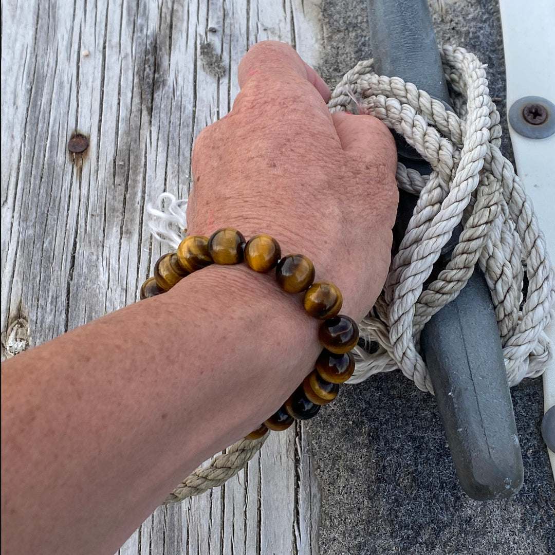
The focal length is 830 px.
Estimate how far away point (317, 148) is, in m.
0.310
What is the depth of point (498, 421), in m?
0.301
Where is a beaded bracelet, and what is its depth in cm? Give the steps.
Position in the image: (290, 282)
Endpoints: (200, 236), (345, 381)
Size in the image = sqrt((345 - 200)**2 + (381 - 236)**2) = 205 px
True size ~ 6.9 cm
Distance from the camera = focal length * true size / size in the image = 830 * 6.9 / 205 = 27.9 cm
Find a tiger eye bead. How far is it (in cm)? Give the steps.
Position in the image: (295, 273)
Endpoints: (284, 290), (304, 256)
Size in the image = sqrt((304 - 284)**2 + (290 - 256)**2) = 39 px
True size ~ 1.3 cm
Distance from the camera = focal length * true size / size in the image = 830 * 1.3 / 39 = 27.7 cm
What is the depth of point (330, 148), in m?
0.312
